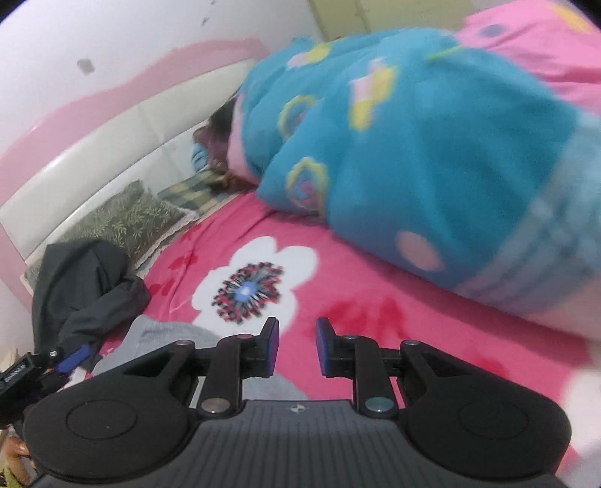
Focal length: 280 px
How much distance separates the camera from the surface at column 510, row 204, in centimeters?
17.4 cm
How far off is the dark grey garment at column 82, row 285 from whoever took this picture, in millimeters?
522 mm
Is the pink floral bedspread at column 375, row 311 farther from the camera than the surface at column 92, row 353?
No
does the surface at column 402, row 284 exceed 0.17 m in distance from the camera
Yes
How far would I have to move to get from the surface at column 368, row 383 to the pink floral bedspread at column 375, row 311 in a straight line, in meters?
0.303 m
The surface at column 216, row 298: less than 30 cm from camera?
No
